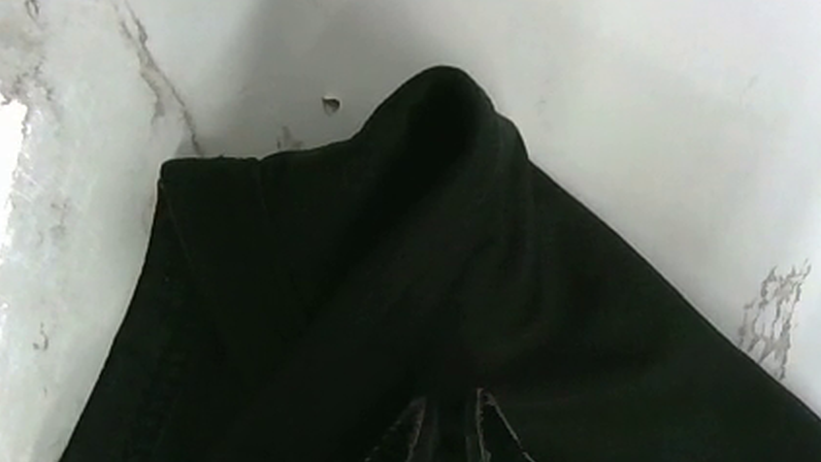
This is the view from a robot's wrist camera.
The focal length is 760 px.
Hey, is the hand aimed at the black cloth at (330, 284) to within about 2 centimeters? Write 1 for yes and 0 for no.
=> 0
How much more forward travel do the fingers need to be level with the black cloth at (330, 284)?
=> Still 0.9 centimeters.
